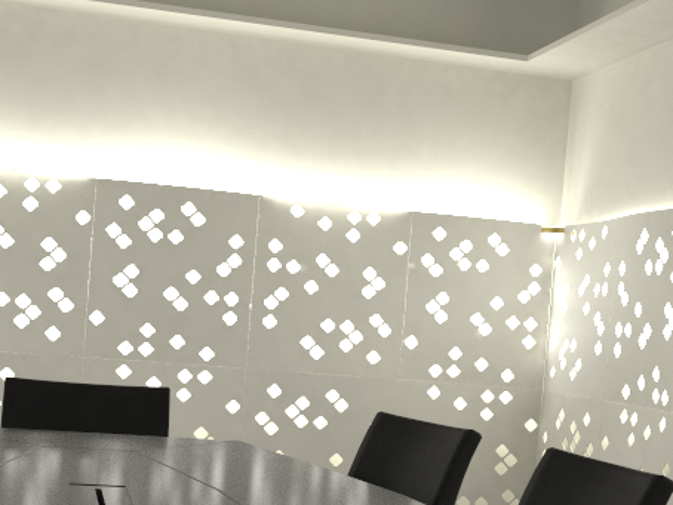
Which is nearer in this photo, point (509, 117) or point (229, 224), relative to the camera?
point (229, 224)

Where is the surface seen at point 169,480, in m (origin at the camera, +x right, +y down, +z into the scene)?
(-0.30, 0.40, 2.32)

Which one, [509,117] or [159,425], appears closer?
[159,425]

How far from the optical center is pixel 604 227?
189 inches

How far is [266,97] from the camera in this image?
202 inches

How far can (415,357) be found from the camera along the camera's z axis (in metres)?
5.08

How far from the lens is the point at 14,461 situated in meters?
2.43

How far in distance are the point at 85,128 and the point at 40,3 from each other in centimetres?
47

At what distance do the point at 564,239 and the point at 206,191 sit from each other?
1399mm

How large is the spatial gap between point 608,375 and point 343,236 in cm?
115

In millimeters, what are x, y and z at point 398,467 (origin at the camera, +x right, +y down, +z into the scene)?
(139, 486, 2945)

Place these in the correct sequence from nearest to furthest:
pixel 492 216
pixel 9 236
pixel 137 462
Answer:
pixel 137 462, pixel 9 236, pixel 492 216

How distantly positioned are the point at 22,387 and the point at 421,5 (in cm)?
260

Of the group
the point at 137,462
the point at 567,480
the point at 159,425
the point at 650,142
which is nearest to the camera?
the point at 567,480

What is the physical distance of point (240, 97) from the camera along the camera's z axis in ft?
16.8

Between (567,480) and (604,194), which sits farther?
(604,194)

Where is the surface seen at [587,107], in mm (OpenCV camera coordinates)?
(994, -572, 5207)

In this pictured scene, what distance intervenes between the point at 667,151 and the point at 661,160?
0.05m

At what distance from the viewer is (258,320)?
4954 millimetres

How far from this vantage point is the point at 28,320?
194 inches

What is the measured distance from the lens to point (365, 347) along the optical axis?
502 cm

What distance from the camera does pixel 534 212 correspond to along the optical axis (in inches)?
211

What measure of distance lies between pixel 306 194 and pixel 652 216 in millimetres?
1438
